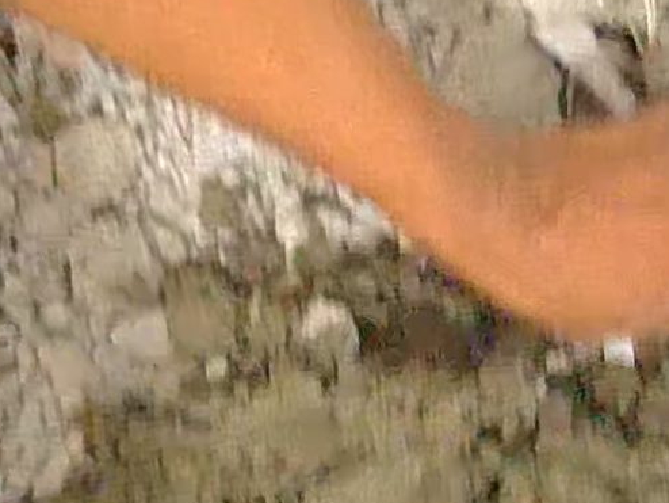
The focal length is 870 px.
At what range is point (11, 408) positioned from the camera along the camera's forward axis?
1.350 ft

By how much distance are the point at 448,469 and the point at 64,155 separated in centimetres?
23.6

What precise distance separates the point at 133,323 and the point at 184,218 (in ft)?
0.187

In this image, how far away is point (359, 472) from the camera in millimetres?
358

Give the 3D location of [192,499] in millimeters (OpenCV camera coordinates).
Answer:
(-59, 105, 364)

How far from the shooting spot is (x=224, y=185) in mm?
437

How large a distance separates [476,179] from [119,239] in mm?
195

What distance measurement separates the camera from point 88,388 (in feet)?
1.355

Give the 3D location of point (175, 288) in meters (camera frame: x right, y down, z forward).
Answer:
(-0.073, 0.018, 0.415)

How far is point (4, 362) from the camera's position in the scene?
1.366 ft

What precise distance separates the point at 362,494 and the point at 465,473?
0.146 feet

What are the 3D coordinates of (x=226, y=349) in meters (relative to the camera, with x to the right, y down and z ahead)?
(-0.048, 0.046, 0.401)

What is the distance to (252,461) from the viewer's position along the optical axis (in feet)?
1.200

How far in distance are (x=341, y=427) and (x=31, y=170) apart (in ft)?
0.655

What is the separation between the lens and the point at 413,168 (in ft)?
0.965

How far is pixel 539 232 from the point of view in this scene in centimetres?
30.2

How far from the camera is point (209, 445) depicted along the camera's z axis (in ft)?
1.209
